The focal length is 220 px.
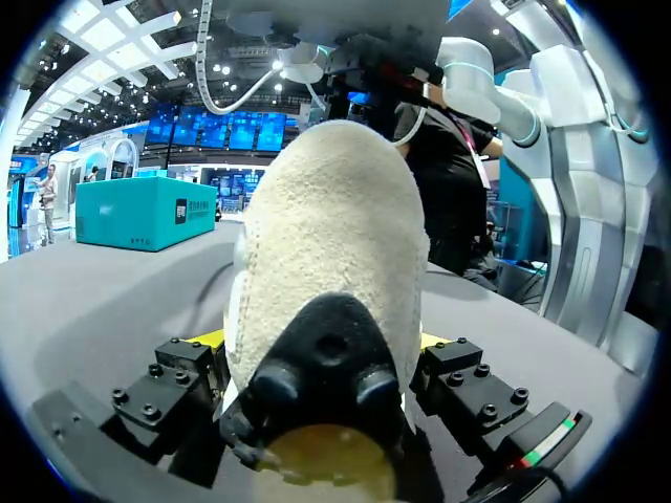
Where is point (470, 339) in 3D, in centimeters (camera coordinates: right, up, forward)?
(13.4, -8.3, 16.7)

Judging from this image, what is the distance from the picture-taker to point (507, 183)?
1.624m

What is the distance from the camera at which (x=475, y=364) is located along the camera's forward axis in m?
0.062

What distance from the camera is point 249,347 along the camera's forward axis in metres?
0.058

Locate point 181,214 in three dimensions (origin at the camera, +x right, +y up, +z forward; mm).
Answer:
(-327, 82, 412)

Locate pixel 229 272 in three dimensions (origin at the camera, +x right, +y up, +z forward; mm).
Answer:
(-139, -30, 287)

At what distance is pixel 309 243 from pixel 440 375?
6.3cm

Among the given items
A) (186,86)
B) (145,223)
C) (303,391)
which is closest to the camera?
(303,391)

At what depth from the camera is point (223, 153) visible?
471.2cm

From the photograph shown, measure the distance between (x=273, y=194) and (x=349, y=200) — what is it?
0.024 metres

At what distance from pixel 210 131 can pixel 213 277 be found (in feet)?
19.696

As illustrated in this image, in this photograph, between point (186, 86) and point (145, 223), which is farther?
point (186, 86)

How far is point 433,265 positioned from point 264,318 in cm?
50.4

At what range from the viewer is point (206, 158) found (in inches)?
182.72

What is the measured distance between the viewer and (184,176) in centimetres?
460.5

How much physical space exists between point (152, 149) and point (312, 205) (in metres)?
7.003

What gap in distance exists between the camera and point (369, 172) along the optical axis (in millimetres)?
68

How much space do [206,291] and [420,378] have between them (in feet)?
0.729

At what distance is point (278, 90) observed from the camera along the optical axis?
454.2cm

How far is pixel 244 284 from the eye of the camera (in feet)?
0.211

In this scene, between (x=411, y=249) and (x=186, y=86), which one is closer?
(x=411, y=249)

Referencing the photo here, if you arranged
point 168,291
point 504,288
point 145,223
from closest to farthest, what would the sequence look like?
point 168,291 < point 145,223 < point 504,288

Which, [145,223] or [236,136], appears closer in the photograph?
[145,223]
